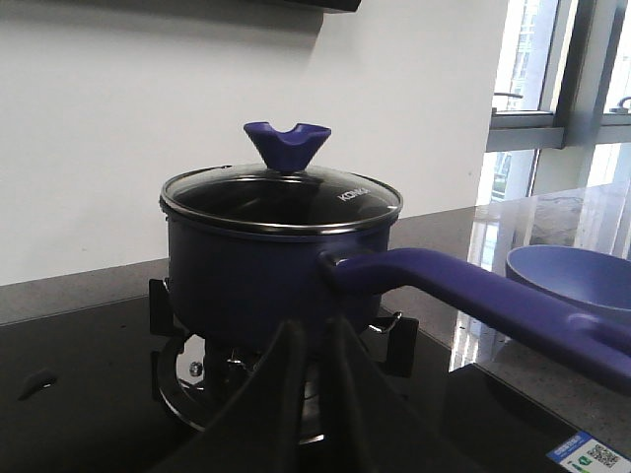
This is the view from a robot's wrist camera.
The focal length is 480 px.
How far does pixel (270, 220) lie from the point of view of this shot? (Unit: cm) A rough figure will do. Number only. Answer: 28
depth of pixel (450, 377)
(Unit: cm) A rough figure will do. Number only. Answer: 40
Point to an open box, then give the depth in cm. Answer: no open box in this image
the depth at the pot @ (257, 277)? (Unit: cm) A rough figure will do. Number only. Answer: 28
